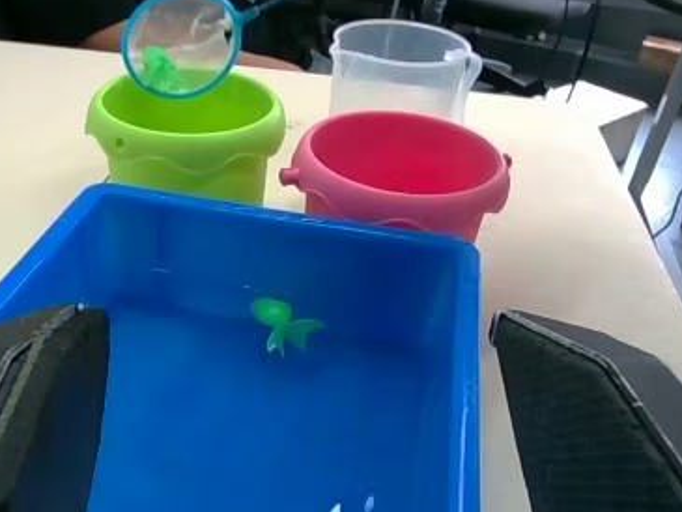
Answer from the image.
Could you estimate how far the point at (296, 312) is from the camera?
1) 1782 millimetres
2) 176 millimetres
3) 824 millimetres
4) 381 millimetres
4) 381 millimetres
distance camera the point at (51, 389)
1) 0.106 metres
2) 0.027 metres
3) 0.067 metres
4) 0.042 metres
3) 0.067 metres
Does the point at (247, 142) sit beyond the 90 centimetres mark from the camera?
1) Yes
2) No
2) No
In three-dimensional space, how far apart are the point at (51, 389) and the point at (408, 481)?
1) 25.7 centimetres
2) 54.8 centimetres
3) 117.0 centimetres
1) 25.7 centimetres
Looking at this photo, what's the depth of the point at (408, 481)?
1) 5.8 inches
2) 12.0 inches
2) 12.0 inches
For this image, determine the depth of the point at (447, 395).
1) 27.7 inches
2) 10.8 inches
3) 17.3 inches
2) 10.8 inches
